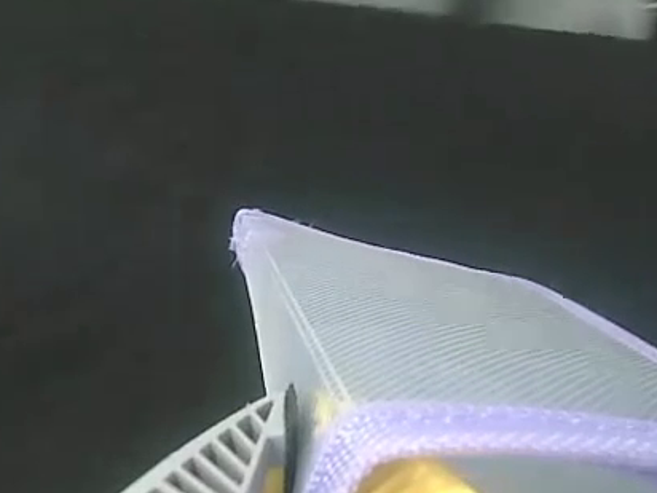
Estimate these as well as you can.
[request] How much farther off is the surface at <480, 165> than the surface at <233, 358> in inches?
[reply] 2.4 in
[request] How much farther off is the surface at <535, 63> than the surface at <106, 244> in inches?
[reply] 2.9 in
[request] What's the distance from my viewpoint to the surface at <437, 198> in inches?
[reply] 14.3 in
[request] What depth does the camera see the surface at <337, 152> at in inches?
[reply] 14.8 in
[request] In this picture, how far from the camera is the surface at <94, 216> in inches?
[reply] 13.8 in
